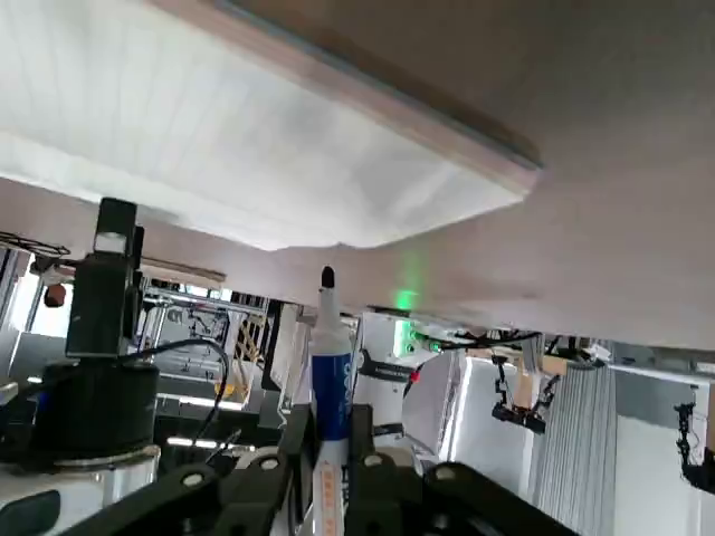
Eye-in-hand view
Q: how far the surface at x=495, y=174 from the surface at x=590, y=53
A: 53 mm
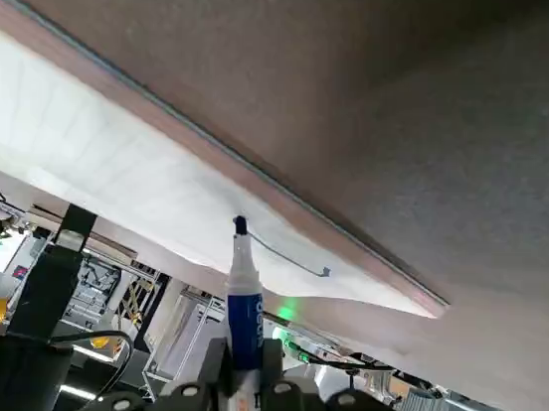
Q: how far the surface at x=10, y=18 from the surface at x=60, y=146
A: 75 mm
